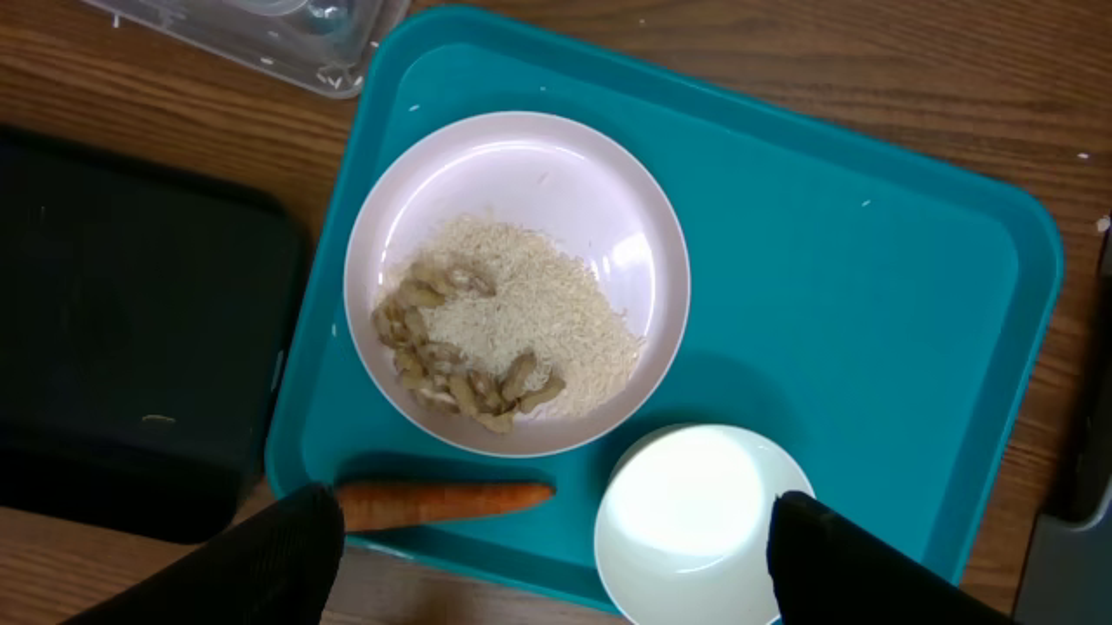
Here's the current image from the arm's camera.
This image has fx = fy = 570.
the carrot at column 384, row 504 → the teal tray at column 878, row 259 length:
31.4 cm
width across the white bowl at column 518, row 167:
18.6 cm
